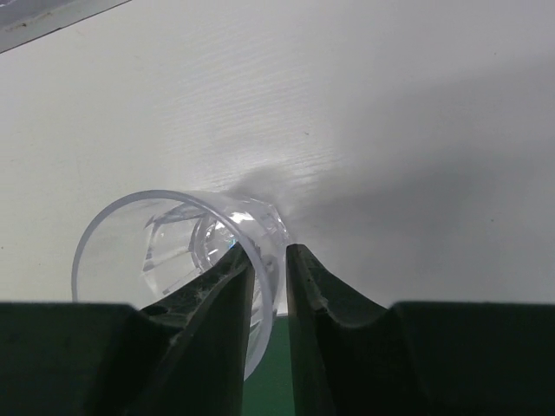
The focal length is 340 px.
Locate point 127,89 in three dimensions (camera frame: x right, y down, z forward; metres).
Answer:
(-0.096, -0.076, 0.221)

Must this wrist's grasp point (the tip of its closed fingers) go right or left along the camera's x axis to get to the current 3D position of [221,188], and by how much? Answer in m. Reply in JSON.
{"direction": "left", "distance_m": 0.031}

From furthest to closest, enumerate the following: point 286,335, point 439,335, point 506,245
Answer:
point 286,335
point 506,245
point 439,335

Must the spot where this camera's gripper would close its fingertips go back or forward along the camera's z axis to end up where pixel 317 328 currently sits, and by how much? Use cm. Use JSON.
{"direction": "back", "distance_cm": 9.1}

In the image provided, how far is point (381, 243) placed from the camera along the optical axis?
0.20 m

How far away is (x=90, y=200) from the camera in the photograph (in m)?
0.24

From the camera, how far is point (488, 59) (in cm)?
17.5

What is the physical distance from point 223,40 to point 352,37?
0.08m

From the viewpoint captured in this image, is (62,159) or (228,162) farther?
(62,159)

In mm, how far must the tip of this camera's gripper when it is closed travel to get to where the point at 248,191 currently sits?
68

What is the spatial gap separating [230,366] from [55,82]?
238 millimetres

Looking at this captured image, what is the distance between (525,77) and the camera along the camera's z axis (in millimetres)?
173

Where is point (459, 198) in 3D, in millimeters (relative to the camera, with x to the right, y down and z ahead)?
(101, -4, 185)

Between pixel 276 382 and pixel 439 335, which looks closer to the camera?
pixel 439 335

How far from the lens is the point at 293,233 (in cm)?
20.7

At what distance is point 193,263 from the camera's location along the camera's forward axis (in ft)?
0.74

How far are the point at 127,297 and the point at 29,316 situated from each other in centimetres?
23.1

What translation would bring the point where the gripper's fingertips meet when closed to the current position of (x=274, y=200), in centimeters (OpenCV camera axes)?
(0.2, -2.2, 5.8)

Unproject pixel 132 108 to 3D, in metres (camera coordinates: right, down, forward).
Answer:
(-0.094, -0.063, 0.221)

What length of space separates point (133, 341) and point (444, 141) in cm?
18.9

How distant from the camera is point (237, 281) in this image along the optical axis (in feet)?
0.33

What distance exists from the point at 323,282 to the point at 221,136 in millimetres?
141

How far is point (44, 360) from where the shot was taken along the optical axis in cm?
3.0

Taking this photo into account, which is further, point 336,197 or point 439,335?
point 336,197

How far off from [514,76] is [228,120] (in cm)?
15.7

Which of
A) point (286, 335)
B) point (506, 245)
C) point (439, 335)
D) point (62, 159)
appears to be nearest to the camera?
point (439, 335)

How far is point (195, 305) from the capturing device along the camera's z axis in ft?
0.25
